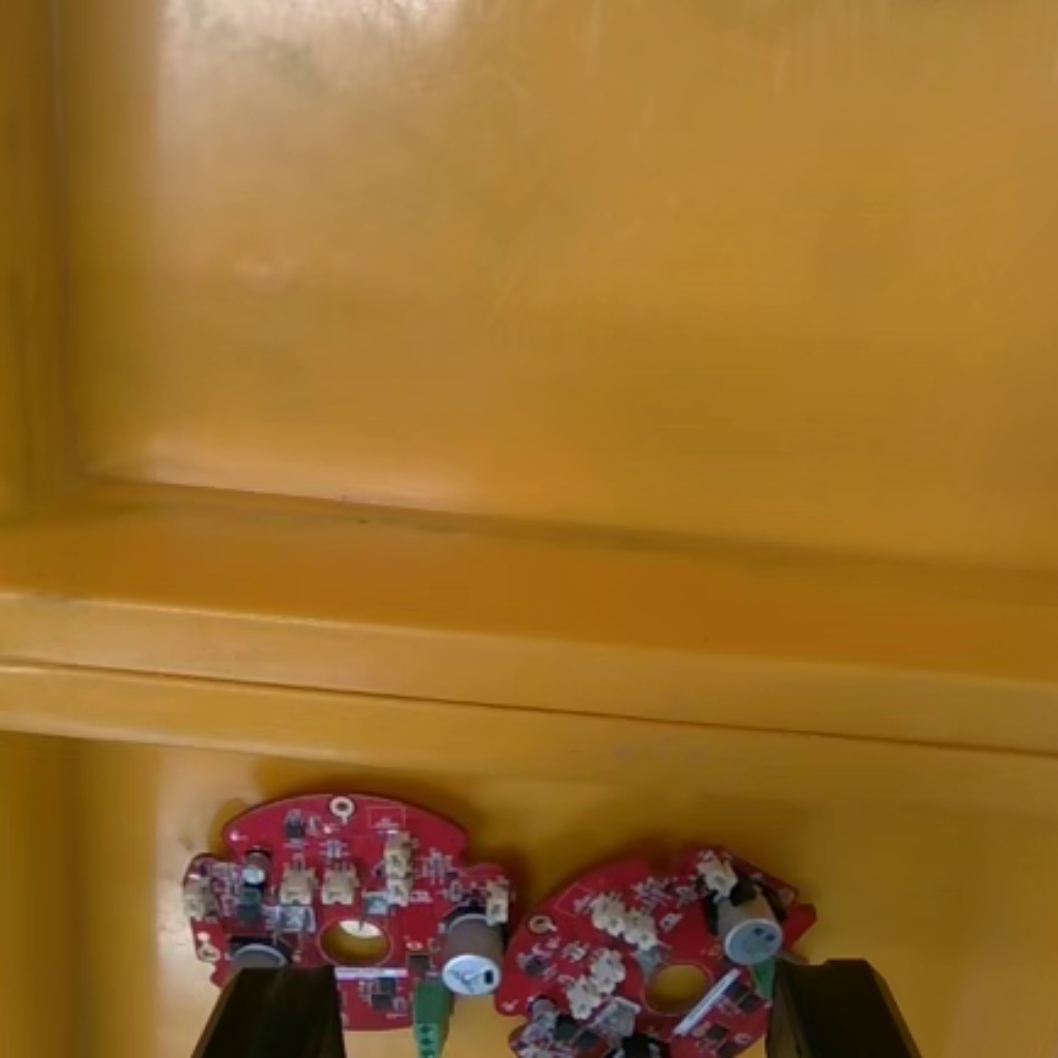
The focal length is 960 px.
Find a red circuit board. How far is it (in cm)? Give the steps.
Location: (397, 883)
Endpoints: (200, 855), (442, 937)
Apparent size = sqrt((442 - 200)**2 + (937 - 855)**2) = 256 px
Physical size ~ 7.0 cm
Depth = focal length * physical size / apparent size = 960 * 7.0 / 256 = 26.2 cm
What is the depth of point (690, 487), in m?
0.243
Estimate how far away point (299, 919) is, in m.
0.264
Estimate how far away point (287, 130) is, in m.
0.217
